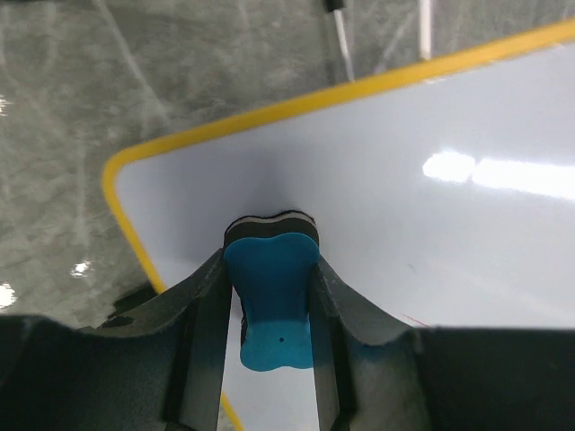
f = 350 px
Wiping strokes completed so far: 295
What is the true 3D distance from the spot at pixel column 433, row 204 to the spot at pixel column 154, row 290? In cm, please.
15.2
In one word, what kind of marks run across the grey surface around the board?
Streaks
Tell me if the whiteboard at column 377, row 206 is nearer to the camera than 30 cm. Yes or no?
Yes.
Calculate the distance from the spot at pixel column 308, row 323 to the whiteboard at column 377, row 206. In cm, please.
5.5
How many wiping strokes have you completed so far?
295 strokes
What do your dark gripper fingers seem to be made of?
Black plastic or rubber
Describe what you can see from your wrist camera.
My black gripper fingers are around a blue and black object, held over a glossy white board with a yellow border. The board lies on a grey, scuffed surface, and bright light reflects off its right side. A couple of thin items are partly visible at the top edge.
